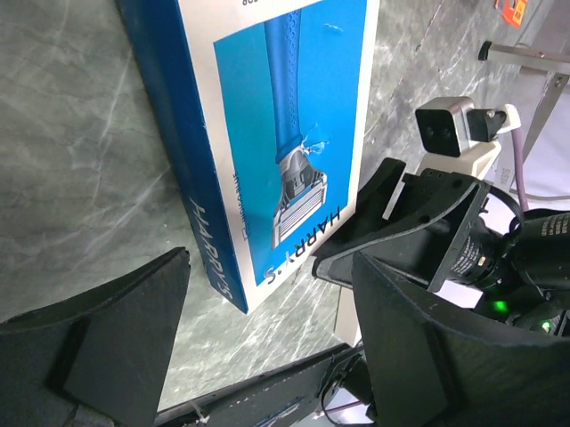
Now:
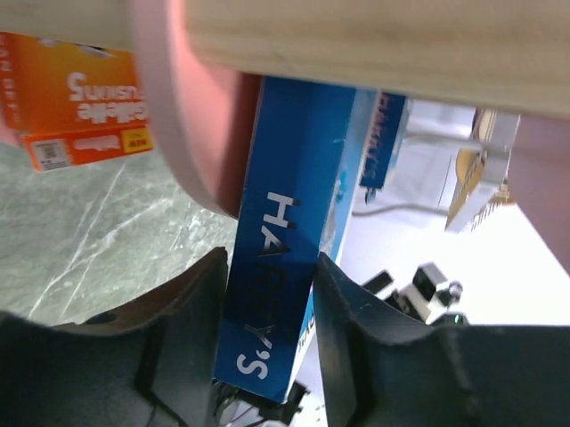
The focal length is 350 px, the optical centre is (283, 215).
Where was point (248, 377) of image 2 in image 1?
moved
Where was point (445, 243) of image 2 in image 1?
out of view
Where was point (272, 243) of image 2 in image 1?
moved
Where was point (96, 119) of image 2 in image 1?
out of view
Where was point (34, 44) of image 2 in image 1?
out of view
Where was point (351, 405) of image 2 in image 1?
on the gripper
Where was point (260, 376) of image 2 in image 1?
moved
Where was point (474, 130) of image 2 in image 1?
out of view
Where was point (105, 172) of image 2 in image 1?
out of view
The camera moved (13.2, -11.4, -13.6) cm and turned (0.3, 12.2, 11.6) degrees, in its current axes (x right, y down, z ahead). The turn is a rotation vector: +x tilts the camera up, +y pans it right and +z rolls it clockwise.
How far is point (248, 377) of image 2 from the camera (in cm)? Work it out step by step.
In image 1: it moved, so can't triangulate
Estimated depth: about 13.7 cm
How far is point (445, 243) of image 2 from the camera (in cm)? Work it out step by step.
In image 1: out of view, so can't triangulate
Estimated depth: about 92.4 cm
